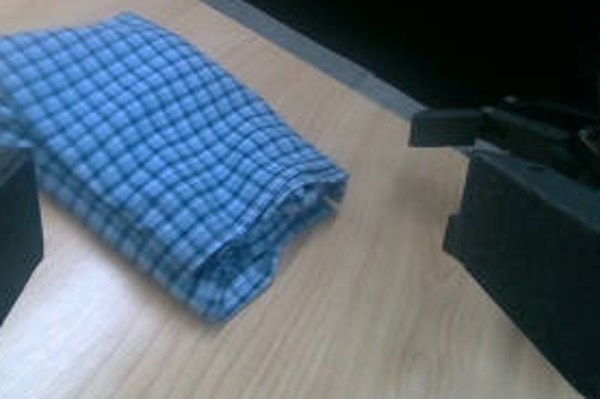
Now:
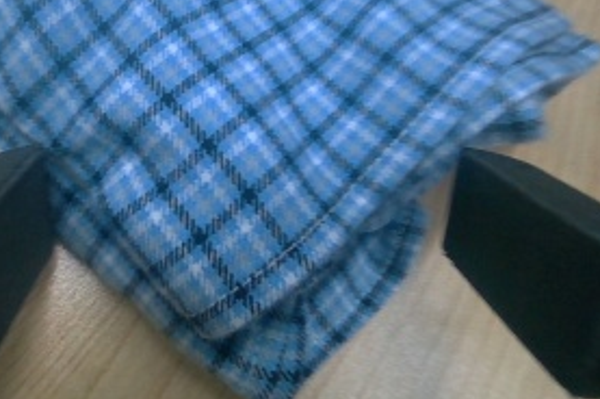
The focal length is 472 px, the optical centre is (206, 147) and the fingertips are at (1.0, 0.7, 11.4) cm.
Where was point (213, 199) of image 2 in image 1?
[187, 220]
